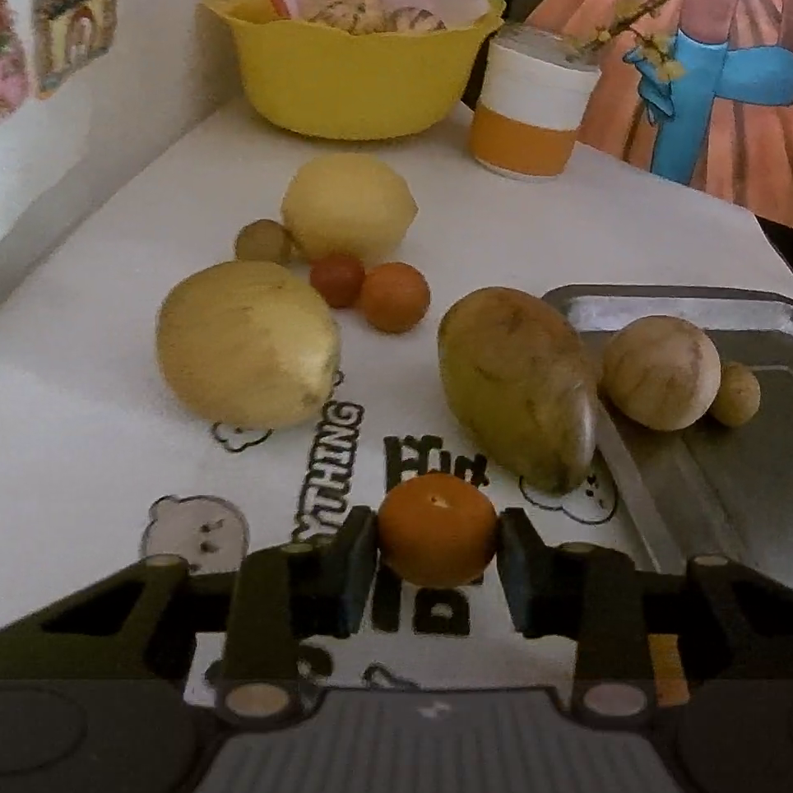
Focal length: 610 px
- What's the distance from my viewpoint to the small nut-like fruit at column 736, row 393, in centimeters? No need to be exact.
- Close to 24 cm.
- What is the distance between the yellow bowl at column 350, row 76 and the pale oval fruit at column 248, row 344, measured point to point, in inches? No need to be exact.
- That's roughly 9 in.
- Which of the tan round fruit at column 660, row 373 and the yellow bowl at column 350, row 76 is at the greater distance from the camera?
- My answer is the yellow bowl.
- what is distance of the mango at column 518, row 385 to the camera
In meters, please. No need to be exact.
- Roughly 0.19 m from the viewpoint.
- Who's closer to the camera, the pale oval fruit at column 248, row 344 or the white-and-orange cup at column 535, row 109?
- The closer one is the pale oval fruit.
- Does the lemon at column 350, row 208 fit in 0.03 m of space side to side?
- no
